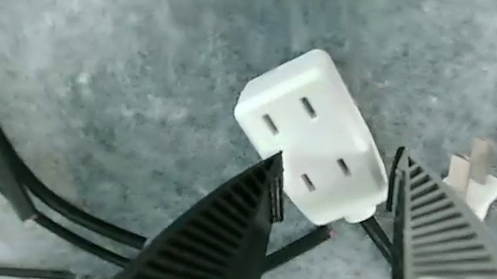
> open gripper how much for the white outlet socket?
roughly 1.0 inches
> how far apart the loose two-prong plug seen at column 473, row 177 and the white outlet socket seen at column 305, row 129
That's roughly 2.4 inches.
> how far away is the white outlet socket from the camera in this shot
Roughly 4.7 inches.
